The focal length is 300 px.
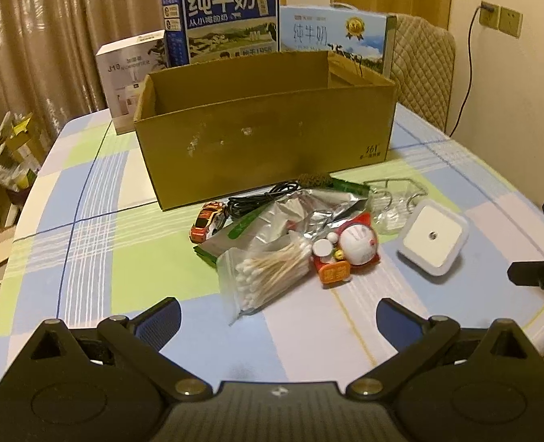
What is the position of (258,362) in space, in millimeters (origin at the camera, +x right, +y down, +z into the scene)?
(-11, 116, 228)

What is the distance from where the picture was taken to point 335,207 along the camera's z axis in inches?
12.65

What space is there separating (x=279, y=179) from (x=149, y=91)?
238 mm

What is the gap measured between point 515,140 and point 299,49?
0.75 meters

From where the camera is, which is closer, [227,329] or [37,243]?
[227,329]

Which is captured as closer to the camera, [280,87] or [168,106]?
[168,106]

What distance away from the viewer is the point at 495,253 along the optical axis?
29.4 centimetres

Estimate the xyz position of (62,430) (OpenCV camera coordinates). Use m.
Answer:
(-0.041, 0.040, 0.037)

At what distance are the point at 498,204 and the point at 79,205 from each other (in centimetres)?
63.6

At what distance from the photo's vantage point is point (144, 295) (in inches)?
11.02

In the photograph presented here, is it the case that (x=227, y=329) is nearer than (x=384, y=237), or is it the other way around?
(x=227, y=329)

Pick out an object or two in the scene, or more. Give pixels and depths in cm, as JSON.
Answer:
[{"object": "light blue carton", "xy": [336, 37], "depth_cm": 60.9}, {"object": "dark blue milk carton", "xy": [223, 21], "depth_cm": 48.0}, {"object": "white box", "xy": [134, 81], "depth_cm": 48.6}]

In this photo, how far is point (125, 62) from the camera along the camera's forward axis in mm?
453

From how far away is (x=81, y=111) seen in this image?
133.8cm

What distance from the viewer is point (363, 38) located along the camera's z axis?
0.58 meters

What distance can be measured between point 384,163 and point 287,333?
1.019 ft

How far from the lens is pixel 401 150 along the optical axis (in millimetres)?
466

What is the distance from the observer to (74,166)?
47.5 cm
